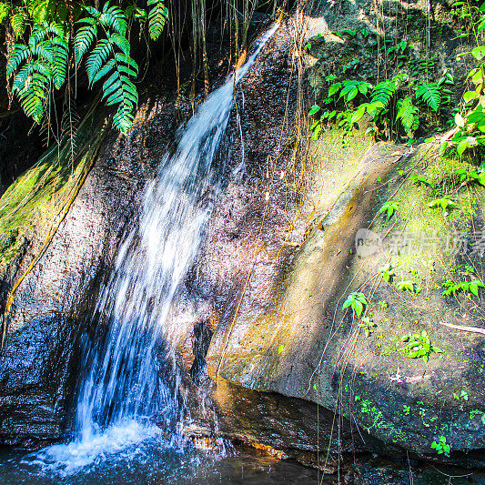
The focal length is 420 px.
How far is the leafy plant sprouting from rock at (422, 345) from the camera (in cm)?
248.2
